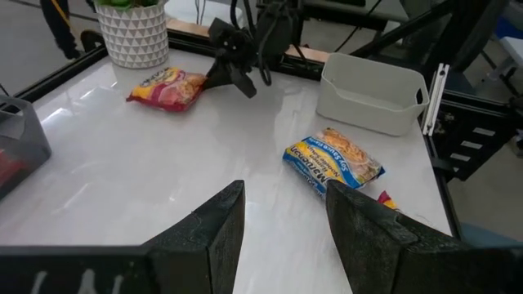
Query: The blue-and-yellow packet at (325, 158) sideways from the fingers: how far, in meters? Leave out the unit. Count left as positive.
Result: -0.08
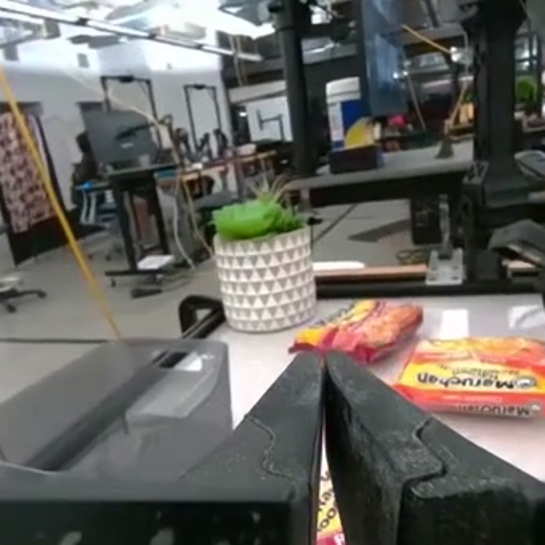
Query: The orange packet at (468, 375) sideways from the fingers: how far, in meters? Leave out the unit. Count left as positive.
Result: -0.15
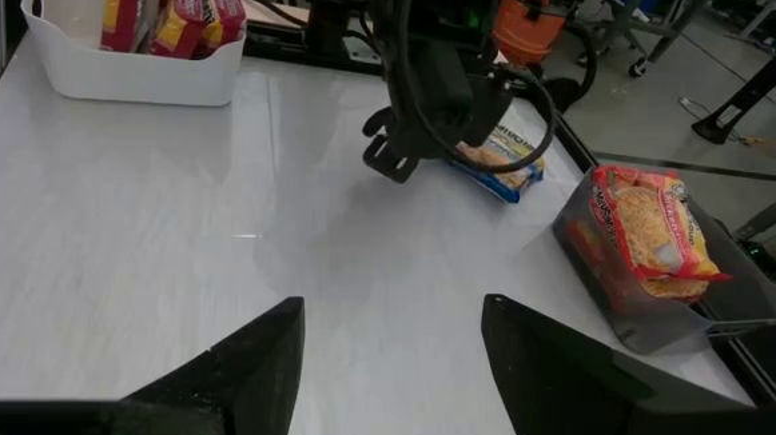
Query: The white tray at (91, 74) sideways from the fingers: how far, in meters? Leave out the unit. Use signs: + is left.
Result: 0.26
